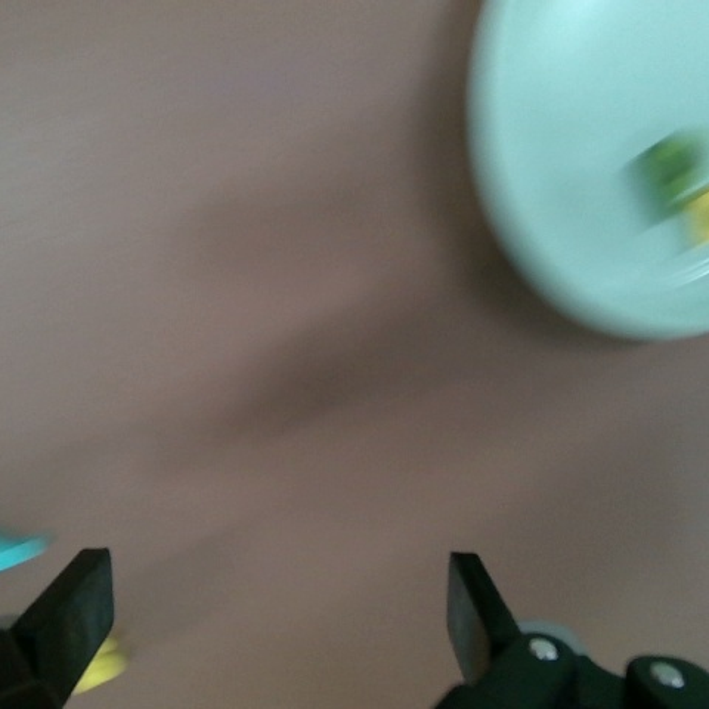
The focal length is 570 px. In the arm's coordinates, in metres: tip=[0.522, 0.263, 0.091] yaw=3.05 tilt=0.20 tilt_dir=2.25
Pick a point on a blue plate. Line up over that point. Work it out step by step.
Blue plate: pixel (579, 81)
Where the gripper would land: (265, 434)
Gap right in the picture ≈ 0.133 m
Gap up in the picture ≈ 0.148 m
Picture right, in the arm's axes = (cos(yaw), sin(yaw)) = (cos(3.05), sin(3.05)) = (-0.996, 0.091)
Picture up, in the arm's axes = (-sin(yaw), cos(yaw)) = (-0.091, -0.996)
Move = gap right × picture right + gap up × picture up = 0.133 × (-0.996, 0.091) + 0.148 × (-0.091, -0.996) = (-0.146, -0.135) m
Goal = tip + move = (0.522, 0.263) + (-0.146, -0.135) = (0.376, 0.128) m
Distance to move = √((-0.146)² + (-0.135)²) = 0.199 m
Lined up before moving (within 0.02 m)? 0.199 ≥ 0.02, so no
